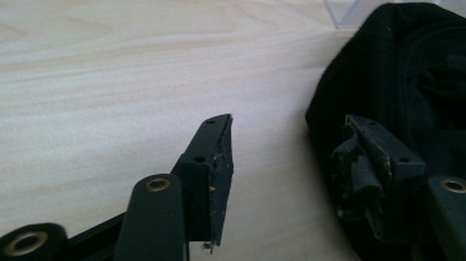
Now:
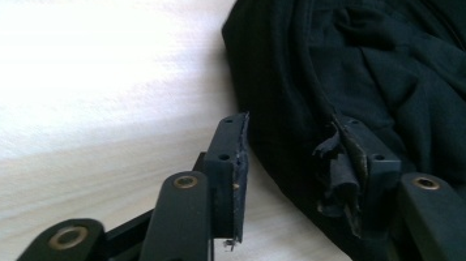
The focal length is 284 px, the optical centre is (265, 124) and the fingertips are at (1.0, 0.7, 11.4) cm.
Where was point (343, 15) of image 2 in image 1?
[428, 78]
